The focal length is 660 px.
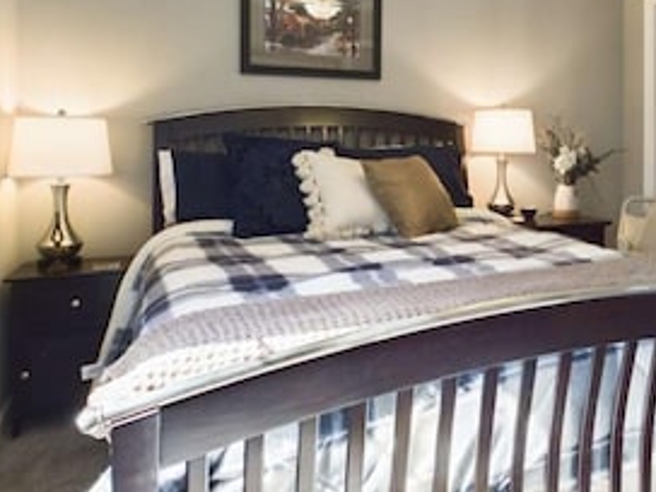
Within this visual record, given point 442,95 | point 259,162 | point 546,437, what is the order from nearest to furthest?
point 546,437
point 259,162
point 442,95

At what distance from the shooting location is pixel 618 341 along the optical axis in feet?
4.45

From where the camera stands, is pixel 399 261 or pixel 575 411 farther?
pixel 399 261

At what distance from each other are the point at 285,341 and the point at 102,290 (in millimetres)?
1787

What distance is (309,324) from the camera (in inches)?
59.7

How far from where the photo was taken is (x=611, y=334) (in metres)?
1.35

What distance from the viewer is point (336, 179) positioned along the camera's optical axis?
2878 mm

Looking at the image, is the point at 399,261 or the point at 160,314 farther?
the point at 399,261

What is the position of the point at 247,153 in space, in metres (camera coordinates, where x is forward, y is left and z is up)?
(3.15, 0.34, 0.44)

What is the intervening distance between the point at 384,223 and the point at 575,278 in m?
1.14

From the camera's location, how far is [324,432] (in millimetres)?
1313

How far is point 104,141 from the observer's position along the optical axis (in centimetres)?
304

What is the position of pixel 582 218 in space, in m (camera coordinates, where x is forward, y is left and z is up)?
(3.73, -1.51, 0.15)

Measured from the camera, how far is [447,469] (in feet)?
4.41

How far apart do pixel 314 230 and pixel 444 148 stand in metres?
1.08

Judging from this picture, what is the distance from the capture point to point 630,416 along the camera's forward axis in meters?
1.51

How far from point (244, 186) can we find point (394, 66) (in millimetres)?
1220

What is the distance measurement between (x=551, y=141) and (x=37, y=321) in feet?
9.19

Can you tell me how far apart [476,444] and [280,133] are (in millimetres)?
2415

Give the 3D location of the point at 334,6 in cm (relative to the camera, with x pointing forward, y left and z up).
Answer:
(352, -4, 131)

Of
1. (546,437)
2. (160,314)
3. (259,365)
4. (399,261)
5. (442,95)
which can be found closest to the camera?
(259,365)

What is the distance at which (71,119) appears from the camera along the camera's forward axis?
117 inches
